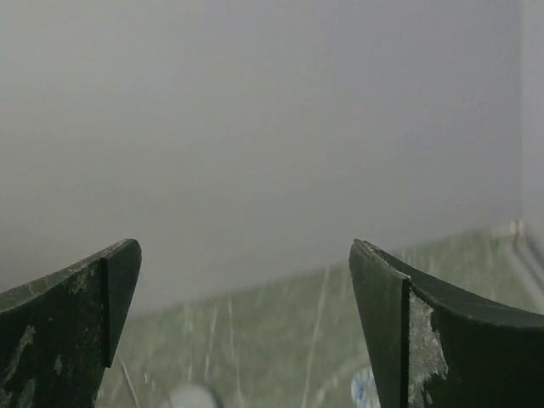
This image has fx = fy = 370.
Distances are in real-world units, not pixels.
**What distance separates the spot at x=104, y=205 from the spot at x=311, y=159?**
42.5 centimeters or so.

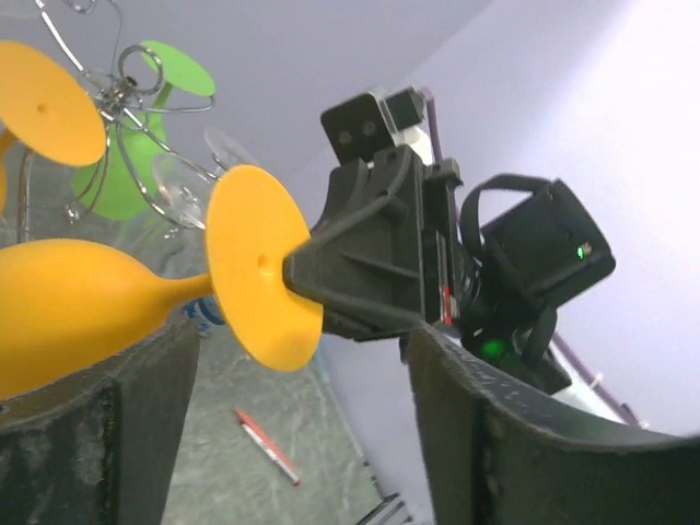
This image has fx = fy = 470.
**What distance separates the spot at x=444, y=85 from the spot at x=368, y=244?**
83.0 centimeters or so.

